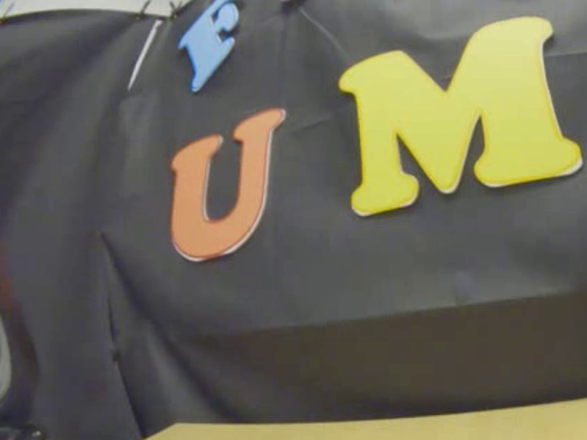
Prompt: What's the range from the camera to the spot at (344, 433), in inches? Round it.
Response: 25 in.

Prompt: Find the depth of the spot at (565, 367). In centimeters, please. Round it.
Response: I'd estimate 51 cm.

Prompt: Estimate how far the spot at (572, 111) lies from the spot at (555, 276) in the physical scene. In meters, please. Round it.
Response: Roughly 0.27 m in a straight line.

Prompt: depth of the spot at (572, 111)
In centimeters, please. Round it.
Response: Somewhere near 53 cm.

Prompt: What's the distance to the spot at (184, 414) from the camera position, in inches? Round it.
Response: Roughly 38 in from the viewpoint.

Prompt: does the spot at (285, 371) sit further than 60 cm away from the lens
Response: Yes.

